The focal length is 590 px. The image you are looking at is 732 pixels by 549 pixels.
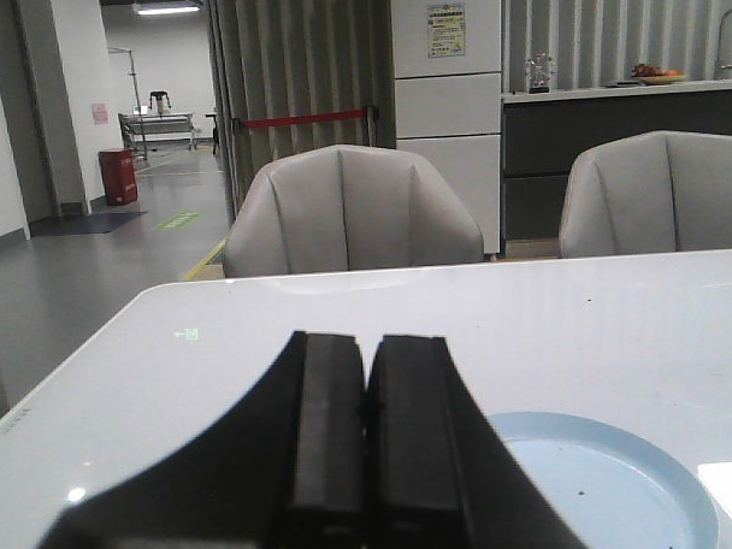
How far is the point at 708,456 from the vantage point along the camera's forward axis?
442 millimetres

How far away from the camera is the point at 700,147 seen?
1.096m

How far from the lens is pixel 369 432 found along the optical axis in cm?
9.5

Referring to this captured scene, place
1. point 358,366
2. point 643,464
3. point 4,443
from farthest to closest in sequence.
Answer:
point 4,443, point 643,464, point 358,366

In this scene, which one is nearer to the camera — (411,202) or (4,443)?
(4,443)

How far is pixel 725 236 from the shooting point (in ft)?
3.526

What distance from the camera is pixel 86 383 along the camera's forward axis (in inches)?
24.43

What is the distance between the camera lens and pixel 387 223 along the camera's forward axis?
1207 millimetres

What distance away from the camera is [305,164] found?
1217mm

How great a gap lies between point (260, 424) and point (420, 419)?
0.078 ft

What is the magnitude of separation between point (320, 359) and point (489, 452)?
0.117 feet

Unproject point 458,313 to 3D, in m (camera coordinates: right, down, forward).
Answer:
(0.116, 0.049, 0.746)

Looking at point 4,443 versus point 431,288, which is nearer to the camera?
point 4,443

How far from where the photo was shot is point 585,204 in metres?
1.058

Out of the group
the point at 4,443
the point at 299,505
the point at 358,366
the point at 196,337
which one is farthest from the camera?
the point at 196,337

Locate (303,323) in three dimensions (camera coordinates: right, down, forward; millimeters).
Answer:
(-78, 61, 747)

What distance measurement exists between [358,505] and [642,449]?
0.437 metres

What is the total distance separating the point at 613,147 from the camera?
44.40 inches

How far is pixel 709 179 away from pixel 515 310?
23.68 inches

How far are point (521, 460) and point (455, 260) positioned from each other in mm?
699

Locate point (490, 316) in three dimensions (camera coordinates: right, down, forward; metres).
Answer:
(0.154, 0.051, 0.730)

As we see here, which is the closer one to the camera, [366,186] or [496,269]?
[496,269]

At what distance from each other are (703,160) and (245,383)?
0.948 metres
